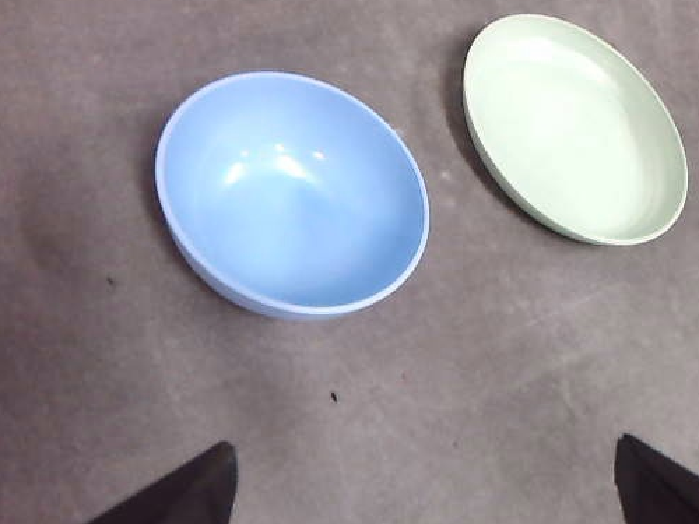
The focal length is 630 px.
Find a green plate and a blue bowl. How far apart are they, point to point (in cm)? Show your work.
Green plate: at (575, 134), depth ≈ 50.4 cm
Blue bowl: at (292, 192), depth ≈ 36.3 cm
Gap across the image ≈ 20.6 cm
Depth gap = 50.4 - 36.3 = 14.1 cm
Total distance = √(gap across the image² + depth gap²) = √(20.6² + 14.1²) = 25.0 cm
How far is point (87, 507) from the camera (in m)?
0.273
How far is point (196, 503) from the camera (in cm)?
10.4
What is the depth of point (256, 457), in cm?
31.0
